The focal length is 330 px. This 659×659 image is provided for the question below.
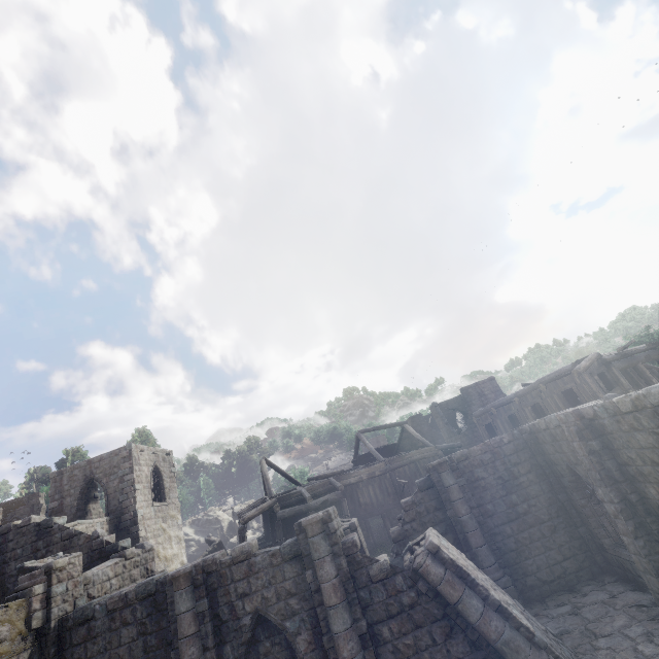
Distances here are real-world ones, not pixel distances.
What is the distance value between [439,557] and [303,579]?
434 centimetres

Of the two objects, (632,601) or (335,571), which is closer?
(335,571)

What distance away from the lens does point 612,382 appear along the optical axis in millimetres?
17516

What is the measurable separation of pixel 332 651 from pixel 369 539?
15.4 meters

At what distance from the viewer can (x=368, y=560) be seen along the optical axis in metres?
10.5

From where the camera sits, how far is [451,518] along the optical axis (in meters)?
14.6

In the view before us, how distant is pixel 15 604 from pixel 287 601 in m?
8.65

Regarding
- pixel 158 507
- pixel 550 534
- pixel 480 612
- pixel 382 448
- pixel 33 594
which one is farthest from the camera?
pixel 382 448

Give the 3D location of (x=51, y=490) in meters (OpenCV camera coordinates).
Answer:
(-19.77, 11.48, 23.47)

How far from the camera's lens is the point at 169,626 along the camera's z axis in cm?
1062

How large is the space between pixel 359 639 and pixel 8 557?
19.1 meters

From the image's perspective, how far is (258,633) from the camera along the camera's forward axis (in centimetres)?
1041

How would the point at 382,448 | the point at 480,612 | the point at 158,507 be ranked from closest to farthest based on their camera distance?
the point at 480,612 < the point at 158,507 < the point at 382,448

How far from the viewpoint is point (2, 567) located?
16.8 meters

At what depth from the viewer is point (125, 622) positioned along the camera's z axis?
35.6 feet

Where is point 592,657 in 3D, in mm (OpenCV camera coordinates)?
(7423, 9253, 9297)

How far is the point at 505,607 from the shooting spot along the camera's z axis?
9.34 meters

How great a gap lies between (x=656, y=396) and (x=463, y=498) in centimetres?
919

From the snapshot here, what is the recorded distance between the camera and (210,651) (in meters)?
10.0

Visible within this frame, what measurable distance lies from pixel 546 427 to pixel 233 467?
196 feet

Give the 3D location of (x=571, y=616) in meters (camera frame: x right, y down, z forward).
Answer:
(8.41, 9.95, 11.43)

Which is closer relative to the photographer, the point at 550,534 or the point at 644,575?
the point at 644,575
